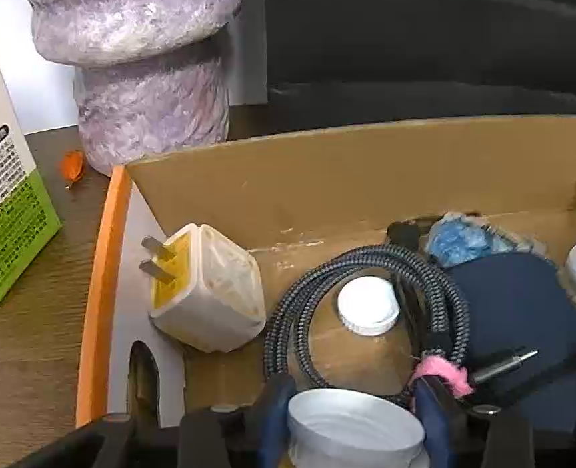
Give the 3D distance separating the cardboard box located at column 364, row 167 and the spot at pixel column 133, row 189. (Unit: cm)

11.2 centimeters.

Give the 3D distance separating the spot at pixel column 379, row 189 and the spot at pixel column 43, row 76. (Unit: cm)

29.5 centimeters.

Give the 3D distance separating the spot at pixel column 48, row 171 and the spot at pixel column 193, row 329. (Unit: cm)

21.4 centimeters.

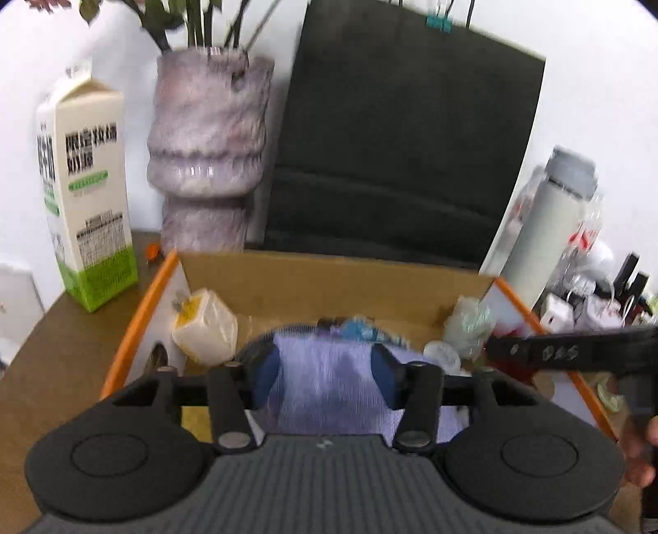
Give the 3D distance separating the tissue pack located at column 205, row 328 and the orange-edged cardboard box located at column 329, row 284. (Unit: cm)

11.8 centimeters.

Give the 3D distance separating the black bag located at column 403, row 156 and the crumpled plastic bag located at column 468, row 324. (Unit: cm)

17.0 centimeters.

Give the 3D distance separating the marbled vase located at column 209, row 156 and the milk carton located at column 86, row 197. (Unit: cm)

12.0 centimeters.

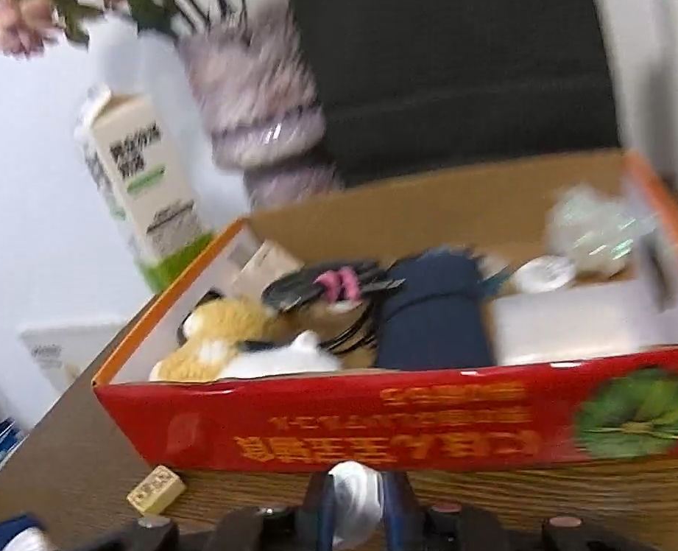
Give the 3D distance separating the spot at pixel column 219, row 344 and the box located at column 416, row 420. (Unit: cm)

13.6 centimeters.

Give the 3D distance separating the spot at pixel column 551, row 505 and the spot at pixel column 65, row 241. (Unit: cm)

91.1 centimeters.

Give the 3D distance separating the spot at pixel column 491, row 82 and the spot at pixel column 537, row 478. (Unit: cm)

30.4 centimeters.

